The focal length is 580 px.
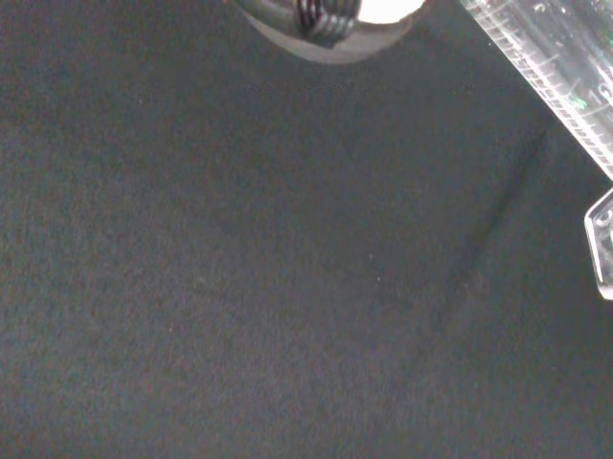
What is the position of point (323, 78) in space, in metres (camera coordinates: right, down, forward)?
(0.006, -0.070, 0.270)

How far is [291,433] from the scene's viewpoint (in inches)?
11.95

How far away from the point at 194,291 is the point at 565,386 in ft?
0.686

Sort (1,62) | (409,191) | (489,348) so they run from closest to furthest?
1. (1,62)
2. (409,191)
3. (489,348)

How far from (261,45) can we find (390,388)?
0.604ft

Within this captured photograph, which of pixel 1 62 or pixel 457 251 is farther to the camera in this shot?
pixel 457 251

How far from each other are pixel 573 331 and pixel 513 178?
93 millimetres

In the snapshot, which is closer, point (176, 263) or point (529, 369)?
point (176, 263)

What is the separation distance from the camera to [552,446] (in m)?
0.332

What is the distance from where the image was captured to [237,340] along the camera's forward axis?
11.36 inches

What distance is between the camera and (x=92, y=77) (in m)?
0.254

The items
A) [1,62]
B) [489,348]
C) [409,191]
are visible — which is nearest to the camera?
[1,62]

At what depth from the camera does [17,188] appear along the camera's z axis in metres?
0.257

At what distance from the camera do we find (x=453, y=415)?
318mm

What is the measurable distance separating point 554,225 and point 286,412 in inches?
6.62

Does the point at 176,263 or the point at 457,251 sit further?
the point at 457,251

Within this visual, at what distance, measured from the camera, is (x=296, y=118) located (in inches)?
10.69

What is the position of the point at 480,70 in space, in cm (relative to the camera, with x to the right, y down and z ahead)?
(8.2, -7.7, 28.1)

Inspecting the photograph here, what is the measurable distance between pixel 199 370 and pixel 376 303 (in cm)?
9.4

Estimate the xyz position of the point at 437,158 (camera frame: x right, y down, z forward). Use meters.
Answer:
(0.063, -0.035, 0.287)

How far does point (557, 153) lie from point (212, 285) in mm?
184

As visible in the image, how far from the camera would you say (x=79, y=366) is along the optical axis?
10.93 inches

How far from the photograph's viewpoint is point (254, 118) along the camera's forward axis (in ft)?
0.880
